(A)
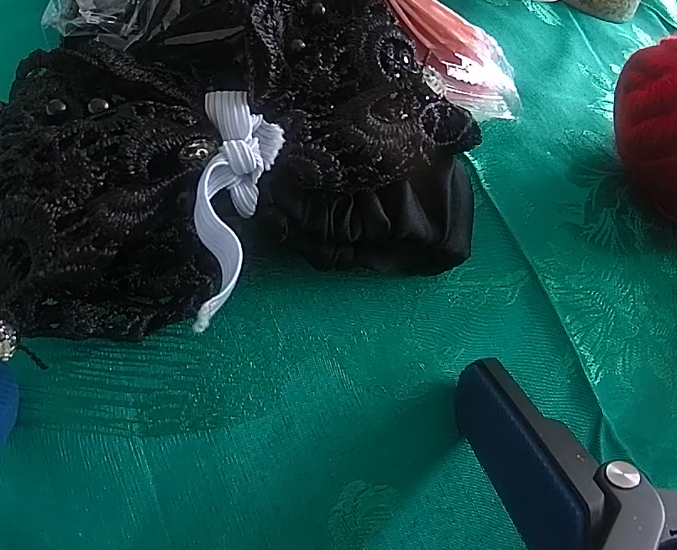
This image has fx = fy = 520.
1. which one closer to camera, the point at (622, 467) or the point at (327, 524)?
the point at (622, 467)
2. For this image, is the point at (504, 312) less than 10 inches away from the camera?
yes
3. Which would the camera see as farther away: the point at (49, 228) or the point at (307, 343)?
the point at (307, 343)
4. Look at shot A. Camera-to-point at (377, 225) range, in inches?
4.3 inches
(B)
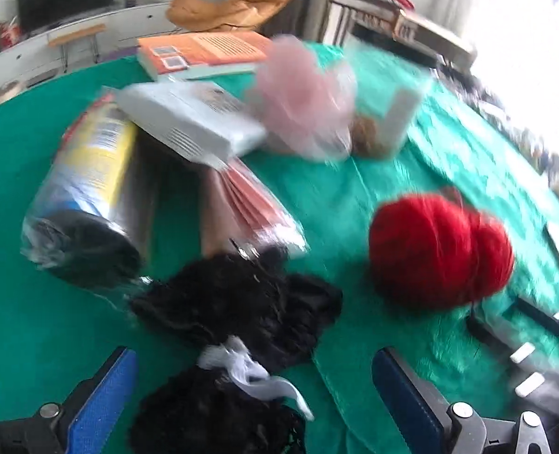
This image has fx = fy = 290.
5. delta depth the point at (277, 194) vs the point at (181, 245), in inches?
1.3 inches
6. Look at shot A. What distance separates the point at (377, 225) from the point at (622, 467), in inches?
2.7 inches
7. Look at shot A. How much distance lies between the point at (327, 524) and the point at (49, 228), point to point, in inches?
3.3 inches
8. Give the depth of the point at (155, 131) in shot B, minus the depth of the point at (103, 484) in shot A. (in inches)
1.5 inches
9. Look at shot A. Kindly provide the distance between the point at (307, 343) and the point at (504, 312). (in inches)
2.0 inches
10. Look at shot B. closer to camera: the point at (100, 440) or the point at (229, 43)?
the point at (100, 440)
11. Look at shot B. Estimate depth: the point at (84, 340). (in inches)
4.6 inches
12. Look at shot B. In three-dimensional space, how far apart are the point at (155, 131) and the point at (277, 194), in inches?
3.7 inches
